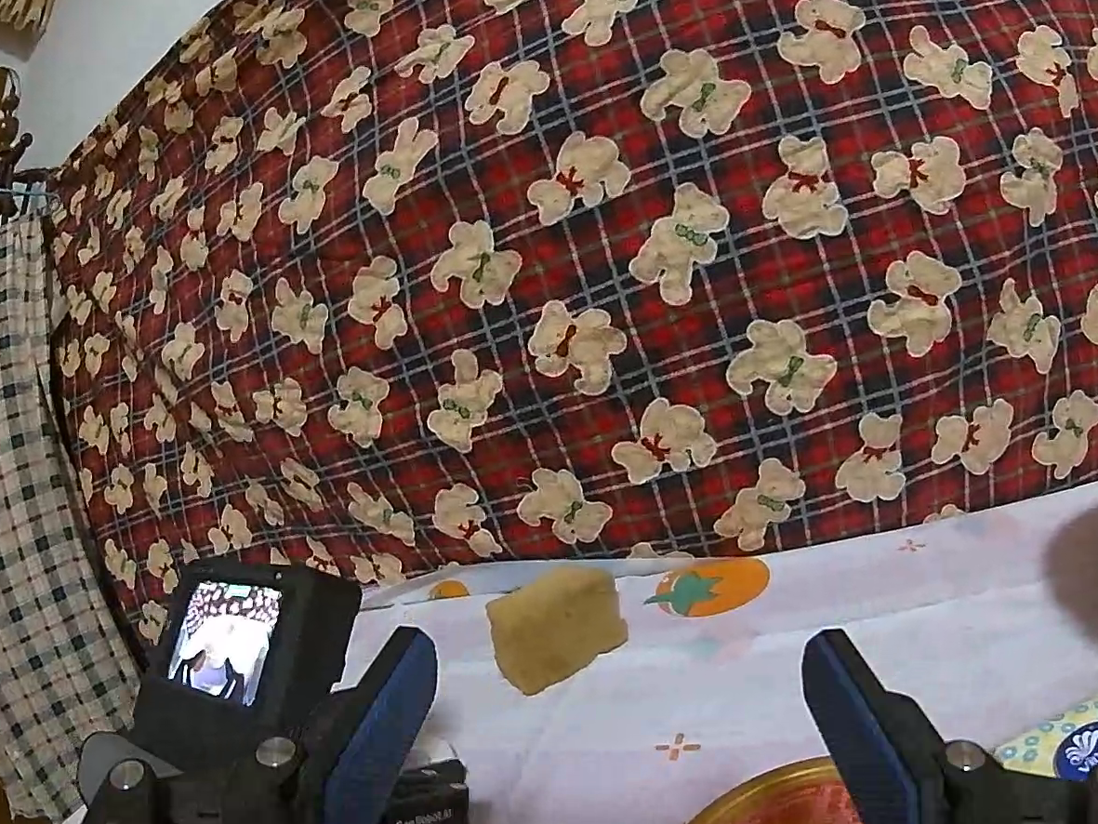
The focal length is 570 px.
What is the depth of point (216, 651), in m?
0.16
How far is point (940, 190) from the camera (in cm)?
31.7
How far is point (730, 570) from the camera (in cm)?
44.3
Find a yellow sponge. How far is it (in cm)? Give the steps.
Pixel: (562, 620)
Opposite edges: (496, 656), (618, 594)
Span in the image = sqrt((618 - 496)^2 + (656 - 594)^2) = 137 px
Real span: about 8.7 cm
Distance from the camera = focal length * real span / span in the image = 570 * 8.7 / 137 = 36.2 cm
